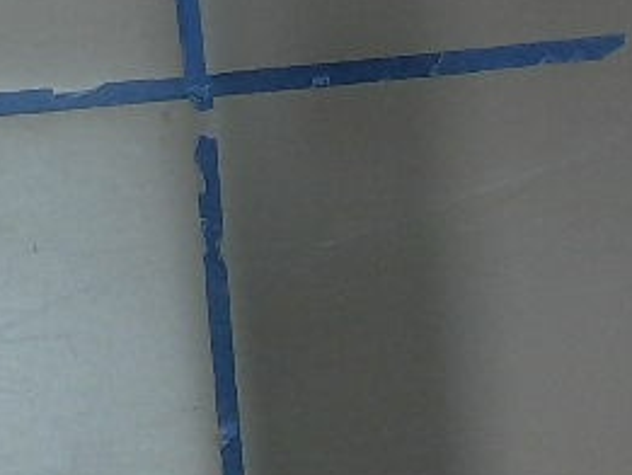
Estimate how far from the lens point (122, 226) is.
Approximately 0.491 m

So how far is point (538, 430) from point (54, 124)?
Approximately 0.261 m

From this vantage point, how far off is point (54, 124)?
Approximately 0.480 m

Where along the depth axis is point (454, 129), counting from the camera?
Approximately 0.505 m

i need the depth for point (357, 292)
Approximately 0.511 m

Checking: how far is point (538, 430) from my camera right now?
Approximately 0.535 m

